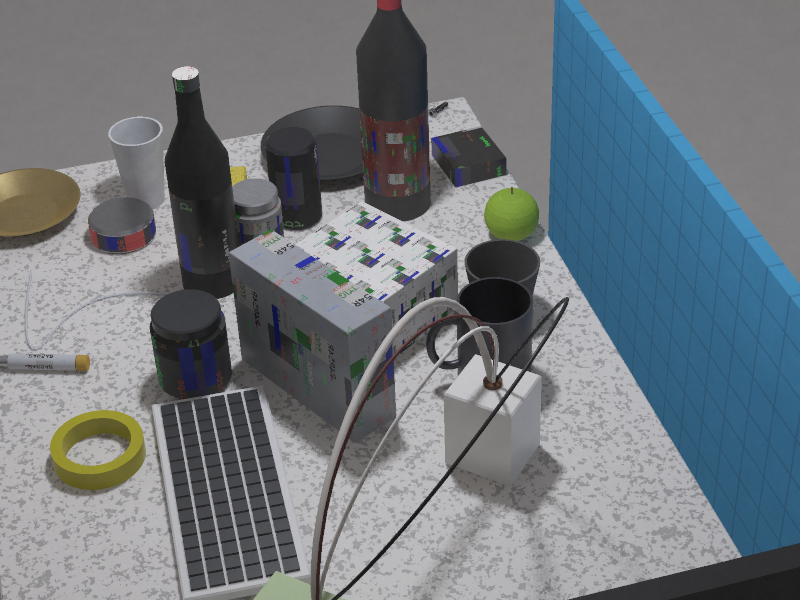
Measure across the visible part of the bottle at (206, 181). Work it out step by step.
True span ≈ 7.4 cm
Edges: (168, 187), (230, 178)
Apparent span = √((230 - 168)² + (187 - 178)²) = 63 px
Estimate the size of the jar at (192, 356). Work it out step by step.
True span ≈ 12.3 cm
Edges: (181, 290), (199, 396)
Apparent span = √((199 - 181)² + (396 - 290)²) = 108 px
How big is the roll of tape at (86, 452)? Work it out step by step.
True span ≈ 10.1 cm
Edges: (52, 461), (143, 438)
Apparent span = √((143 - 52)² + (461 - 438)²) = 94 px
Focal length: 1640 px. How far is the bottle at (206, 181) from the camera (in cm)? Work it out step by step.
Depth = focal length × true span / apparent span = 1640 × 7.4 / 63 = 192.6 cm
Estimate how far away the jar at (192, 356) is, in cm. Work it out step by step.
Depth = focal length × true span / apparent span = 1640 × 12.3 / 108 = 186.8 cm
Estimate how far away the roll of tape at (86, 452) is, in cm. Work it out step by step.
Depth = focal length × true span / apparent span = 1640 × 10.1 / 94 = 176.2 cm
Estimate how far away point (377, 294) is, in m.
1.873
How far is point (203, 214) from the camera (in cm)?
194.9
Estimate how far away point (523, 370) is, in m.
1.447
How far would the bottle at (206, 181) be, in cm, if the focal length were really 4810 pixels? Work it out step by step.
Depth = focal length × true span / apparent span = 4810 × 7.4 / 63 = 565.0 cm
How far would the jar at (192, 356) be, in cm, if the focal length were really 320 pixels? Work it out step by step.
Depth = focal length × true span / apparent span = 320 × 12.3 / 108 = 36.4 cm
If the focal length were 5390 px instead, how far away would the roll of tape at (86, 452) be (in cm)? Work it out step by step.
Depth = focal length × true span / apparent span = 5390 × 10.1 / 94 = 579.1 cm
